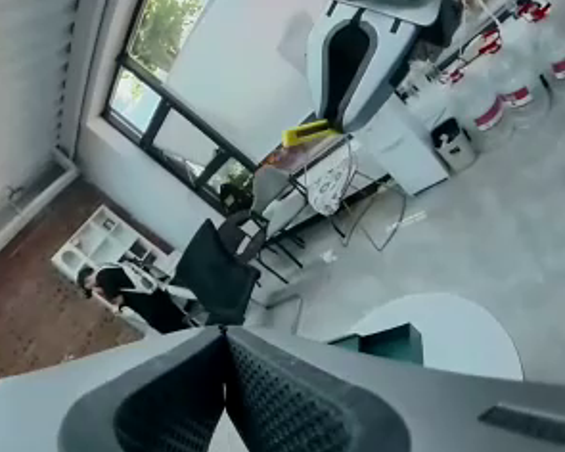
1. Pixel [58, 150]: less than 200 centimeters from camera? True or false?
false
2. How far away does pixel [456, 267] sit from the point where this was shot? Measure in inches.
~65.8 inches
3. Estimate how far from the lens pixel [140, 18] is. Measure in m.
~2.273 meters
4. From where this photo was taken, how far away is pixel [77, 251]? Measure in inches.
~137.9 inches
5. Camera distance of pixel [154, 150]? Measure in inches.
~145.7 inches
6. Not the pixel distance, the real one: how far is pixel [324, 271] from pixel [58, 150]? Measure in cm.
~419.5 centimeters
